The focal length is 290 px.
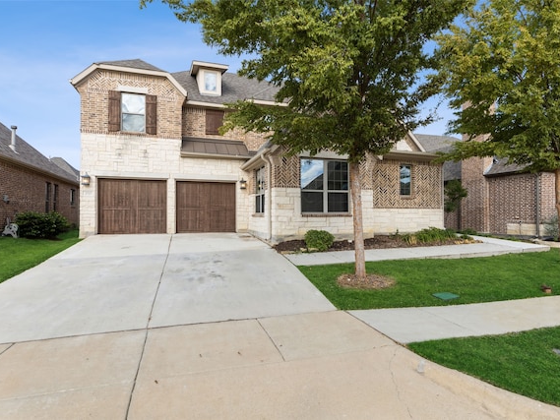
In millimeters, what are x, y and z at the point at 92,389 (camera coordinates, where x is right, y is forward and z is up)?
(-1688, 2609, -1610)

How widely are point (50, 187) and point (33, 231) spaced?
598 cm

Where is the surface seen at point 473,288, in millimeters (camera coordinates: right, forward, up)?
(3893, 5866, -1582)

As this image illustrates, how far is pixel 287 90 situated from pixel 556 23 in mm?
6461

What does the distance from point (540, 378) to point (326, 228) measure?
7.65 meters

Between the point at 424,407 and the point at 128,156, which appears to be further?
the point at 128,156

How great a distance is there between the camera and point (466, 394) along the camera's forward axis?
2660mm

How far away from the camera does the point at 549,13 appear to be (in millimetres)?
6805

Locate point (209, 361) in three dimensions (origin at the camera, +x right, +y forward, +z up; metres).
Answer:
(-0.75, 3.09, -1.61)

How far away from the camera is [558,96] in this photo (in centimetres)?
735

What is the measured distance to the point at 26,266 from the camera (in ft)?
22.5

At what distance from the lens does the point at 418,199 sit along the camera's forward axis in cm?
1200

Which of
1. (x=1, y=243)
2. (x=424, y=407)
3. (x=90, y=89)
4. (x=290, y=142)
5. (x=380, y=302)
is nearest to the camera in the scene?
(x=424, y=407)

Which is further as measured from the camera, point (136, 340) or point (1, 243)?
point (1, 243)

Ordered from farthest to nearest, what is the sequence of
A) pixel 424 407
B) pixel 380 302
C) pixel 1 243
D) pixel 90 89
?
1. pixel 90 89
2. pixel 1 243
3. pixel 380 302
4. pixel 424 407

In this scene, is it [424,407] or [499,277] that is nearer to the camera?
[424,407]

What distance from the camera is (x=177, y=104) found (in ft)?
42.6

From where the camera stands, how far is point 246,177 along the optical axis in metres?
13.4

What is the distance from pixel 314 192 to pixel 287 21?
652 cm

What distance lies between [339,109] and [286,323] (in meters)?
3.88

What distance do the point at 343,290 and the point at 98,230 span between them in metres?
10.9

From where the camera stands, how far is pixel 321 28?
4.66m

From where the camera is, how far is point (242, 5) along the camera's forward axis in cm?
539
